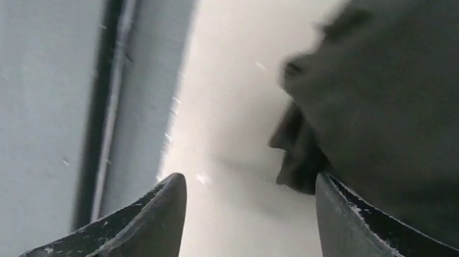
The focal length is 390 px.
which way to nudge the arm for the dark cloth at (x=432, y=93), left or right Right
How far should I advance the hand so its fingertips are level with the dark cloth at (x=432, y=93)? 1.3 centimeters
